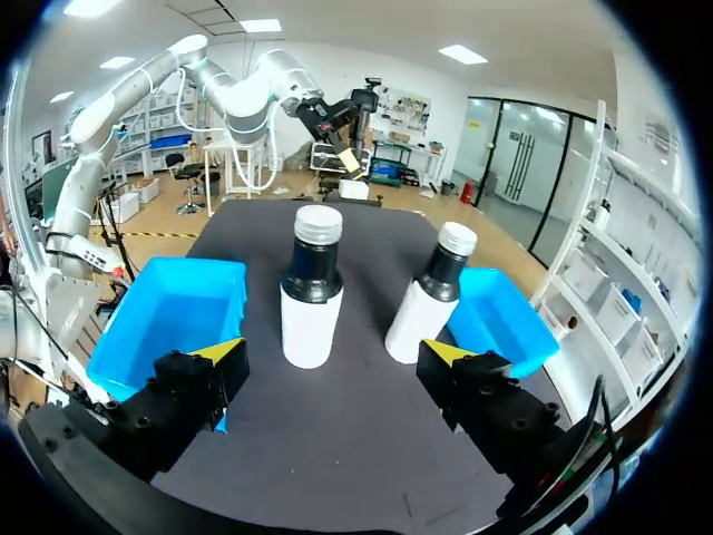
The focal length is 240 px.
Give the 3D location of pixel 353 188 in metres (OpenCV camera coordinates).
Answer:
(0.115, -0.801, 2.549)

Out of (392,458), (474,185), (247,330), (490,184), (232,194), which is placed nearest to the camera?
(392,458)

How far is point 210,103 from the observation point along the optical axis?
1.516ft

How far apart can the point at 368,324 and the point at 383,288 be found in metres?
0.10

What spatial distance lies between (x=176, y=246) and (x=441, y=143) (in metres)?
4.92

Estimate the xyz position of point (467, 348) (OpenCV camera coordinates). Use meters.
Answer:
(0.196, 0.139, 0.318)

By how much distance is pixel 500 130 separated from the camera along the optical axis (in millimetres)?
3105

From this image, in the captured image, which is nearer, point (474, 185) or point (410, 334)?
point (410, 334)

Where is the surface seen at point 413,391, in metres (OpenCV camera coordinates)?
(0.093, 0.173, 0.267)

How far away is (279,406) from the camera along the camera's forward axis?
0.23 meters

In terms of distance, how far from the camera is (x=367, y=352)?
12.34 inches

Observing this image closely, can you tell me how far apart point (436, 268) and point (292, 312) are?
15.6 centimetres

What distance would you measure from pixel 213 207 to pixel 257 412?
2505mm

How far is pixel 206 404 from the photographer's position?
63mm

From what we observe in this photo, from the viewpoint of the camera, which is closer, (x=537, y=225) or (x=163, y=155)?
(x=537, y=225)

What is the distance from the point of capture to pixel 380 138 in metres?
3.98

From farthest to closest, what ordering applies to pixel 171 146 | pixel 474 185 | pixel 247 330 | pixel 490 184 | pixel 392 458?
pixel 474 185, pixel 490 184, pixel 171 146, pixel 247 330, pixel 392 458

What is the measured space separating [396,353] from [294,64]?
60.3 centimetres

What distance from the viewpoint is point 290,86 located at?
1.259ft

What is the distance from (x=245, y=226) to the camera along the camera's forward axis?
1.799 ft

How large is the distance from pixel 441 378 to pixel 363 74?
4.68m

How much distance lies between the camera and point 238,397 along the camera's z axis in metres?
0.22

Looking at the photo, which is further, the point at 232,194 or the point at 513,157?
the point at 513,157
